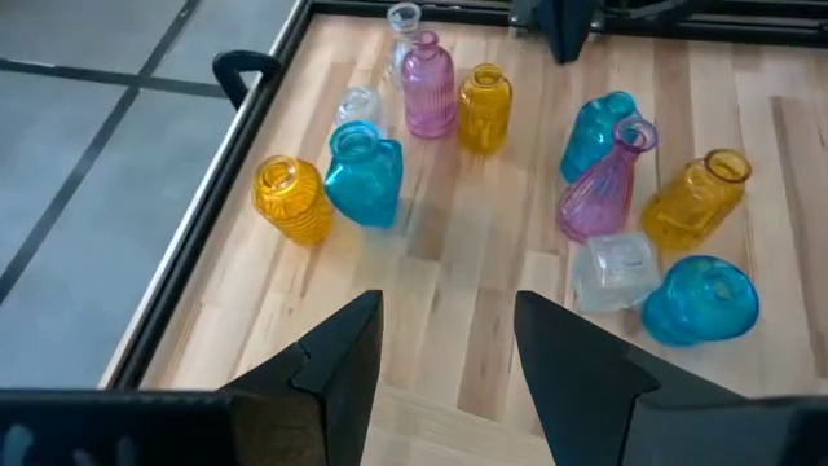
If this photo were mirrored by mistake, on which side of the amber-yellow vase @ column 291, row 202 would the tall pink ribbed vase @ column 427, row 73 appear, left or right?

left

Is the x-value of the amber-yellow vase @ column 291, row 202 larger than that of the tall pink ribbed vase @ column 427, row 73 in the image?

no

